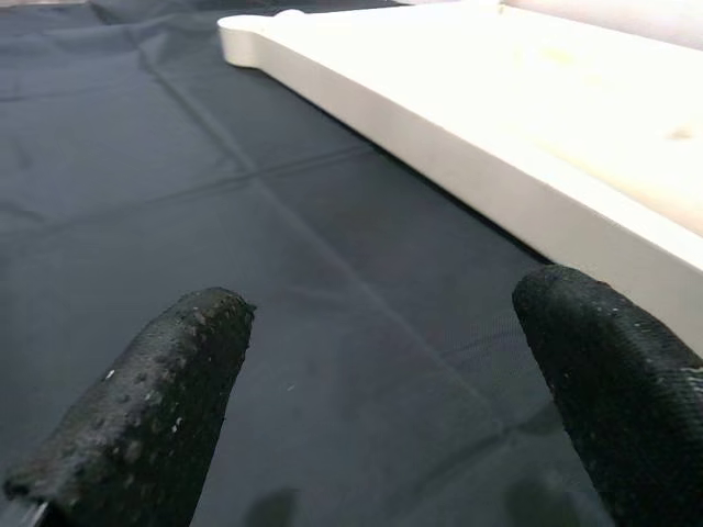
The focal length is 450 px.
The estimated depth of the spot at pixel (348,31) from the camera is 37.6 centimeters.
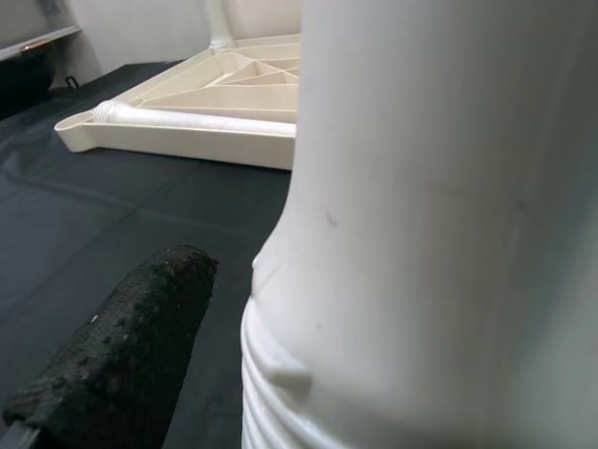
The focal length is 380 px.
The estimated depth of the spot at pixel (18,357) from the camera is 22.3 centimeters.
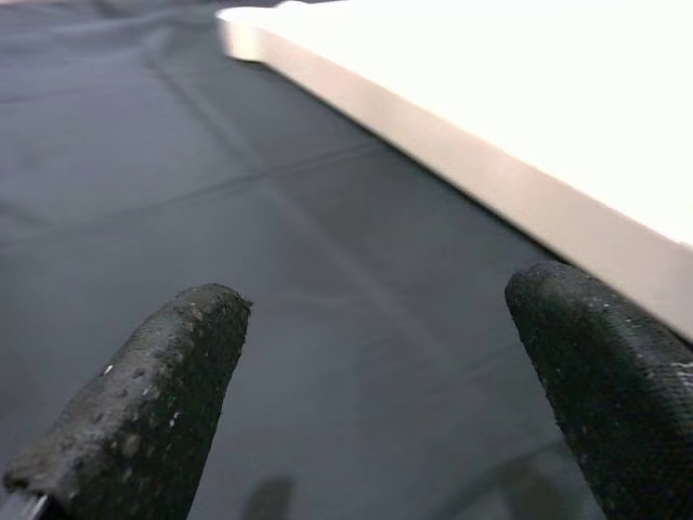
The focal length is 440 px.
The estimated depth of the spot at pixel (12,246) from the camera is 18.1 centimeters.
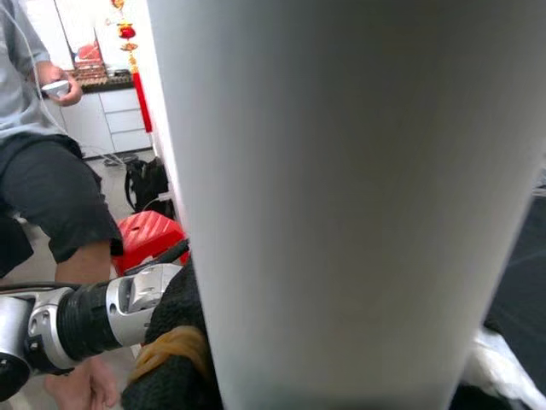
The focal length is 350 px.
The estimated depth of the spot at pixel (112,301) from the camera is 26.5 centimeters.
